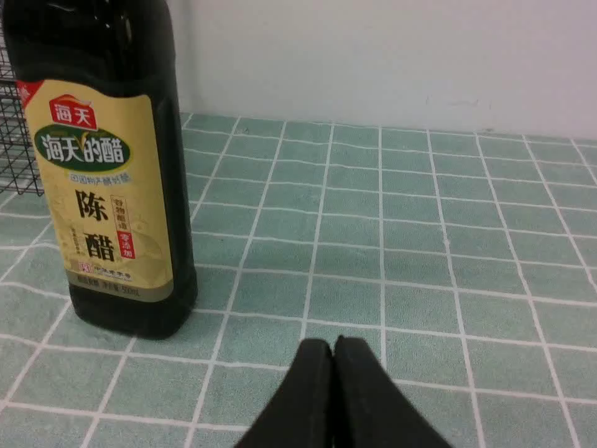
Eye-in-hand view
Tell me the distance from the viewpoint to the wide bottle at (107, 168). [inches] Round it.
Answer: 10 inches
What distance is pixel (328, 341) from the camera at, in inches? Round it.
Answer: 13 inches
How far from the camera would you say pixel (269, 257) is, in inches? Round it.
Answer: 15 inches
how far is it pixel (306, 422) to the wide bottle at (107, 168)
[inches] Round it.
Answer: 8 inches
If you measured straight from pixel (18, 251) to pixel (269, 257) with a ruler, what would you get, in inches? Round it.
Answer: 7 inches
